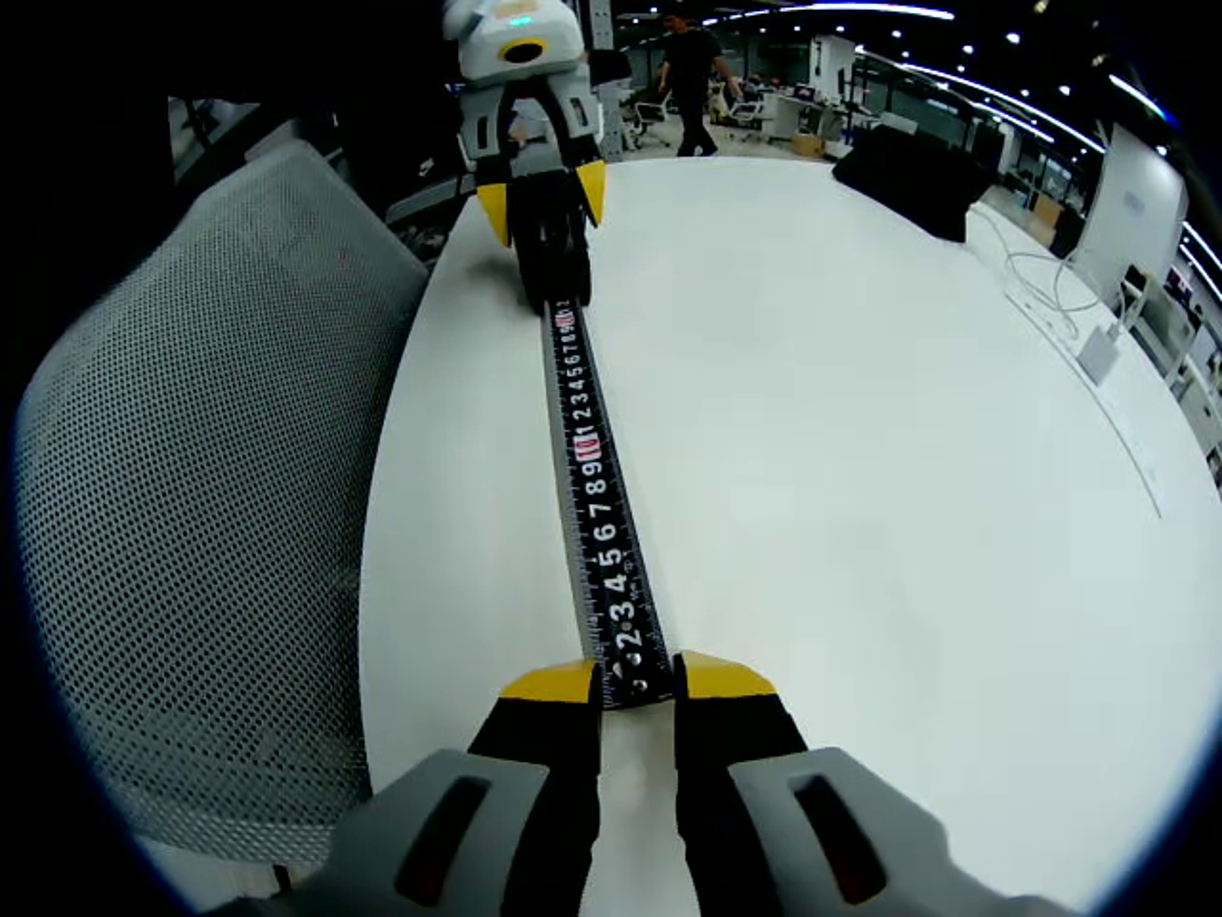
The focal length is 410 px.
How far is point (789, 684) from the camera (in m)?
0.119
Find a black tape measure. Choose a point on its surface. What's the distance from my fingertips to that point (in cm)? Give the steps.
Where the fingertips would meet: pixel (638, 655), depth ≈ 12.5 cm
Black tape measure: pixel (625, 640), depth ≈ 12.6 cm
Ahead = object depth - fingertip depth = 12.6 - 12.5 = 0.1 cm
Right of the fingertips ≈ -0.4 cm
Down from the fingertips ≈ -0.5 cm
Straight-line distance = sqrt(ahead^2 + right^2 + down^2) = sqrt(0.1^2 + (-0.4)^2 + (-0.5)^2) = 0.6 cm
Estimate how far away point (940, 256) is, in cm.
30.0
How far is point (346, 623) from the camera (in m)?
0.155
